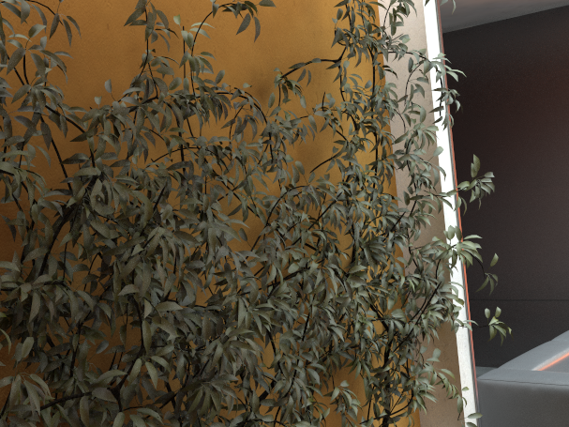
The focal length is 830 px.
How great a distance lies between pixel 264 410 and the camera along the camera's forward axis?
3263 millimetres

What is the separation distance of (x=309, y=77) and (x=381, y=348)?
1.34 meters

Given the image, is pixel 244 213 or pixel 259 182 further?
pixel 259 182

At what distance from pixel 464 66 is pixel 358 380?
426 cm

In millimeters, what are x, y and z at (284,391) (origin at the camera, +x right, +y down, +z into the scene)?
(0, 596, 2787)

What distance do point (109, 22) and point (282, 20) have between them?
3.02 feet

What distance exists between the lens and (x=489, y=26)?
23.2 feet

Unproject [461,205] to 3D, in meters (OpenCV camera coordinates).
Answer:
(1.59, -0.07, 7.41)

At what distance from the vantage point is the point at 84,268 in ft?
7.83

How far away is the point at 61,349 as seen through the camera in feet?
7.77

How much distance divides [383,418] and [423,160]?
1.10 m

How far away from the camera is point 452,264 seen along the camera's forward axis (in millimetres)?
3615

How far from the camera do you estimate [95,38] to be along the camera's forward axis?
108 inches

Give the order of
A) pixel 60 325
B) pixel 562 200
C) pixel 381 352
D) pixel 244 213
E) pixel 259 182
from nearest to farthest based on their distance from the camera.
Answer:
1. pixel 60 325
2. pixel 244 213
3. pixel 259 182
4. pixel 381 352
5. pixel 562 200

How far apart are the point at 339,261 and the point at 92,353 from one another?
3.70ft

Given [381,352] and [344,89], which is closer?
[344,89]

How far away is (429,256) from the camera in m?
3.73

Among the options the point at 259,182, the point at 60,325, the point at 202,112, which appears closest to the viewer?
the point at 60,325

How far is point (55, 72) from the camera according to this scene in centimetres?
263

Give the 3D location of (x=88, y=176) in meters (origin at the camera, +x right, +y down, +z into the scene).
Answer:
(-0.54, -0.10, 2.32)

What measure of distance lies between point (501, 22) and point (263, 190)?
4.41 m

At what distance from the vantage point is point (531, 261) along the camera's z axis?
23.1 feet
